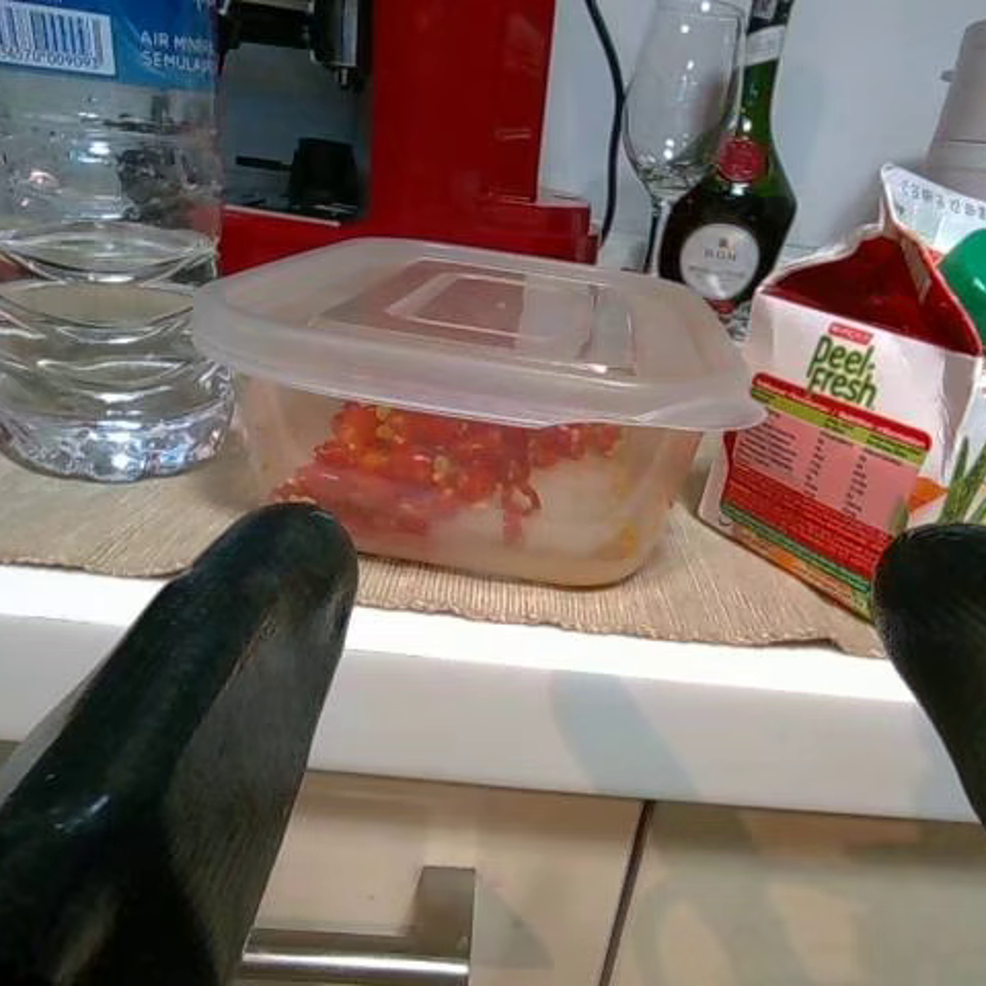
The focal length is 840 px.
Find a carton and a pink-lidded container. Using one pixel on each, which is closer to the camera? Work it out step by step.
Carton: at (898, 426), depth ≈ 20.4 cm
Pink-lidded container: at (498, 411), depth ≈ 16.7 cm
Depths: 16.7 < 20.4
Answer: pink-lidded container
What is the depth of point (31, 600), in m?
0.180
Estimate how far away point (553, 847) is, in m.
0.226
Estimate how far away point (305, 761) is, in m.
0.087
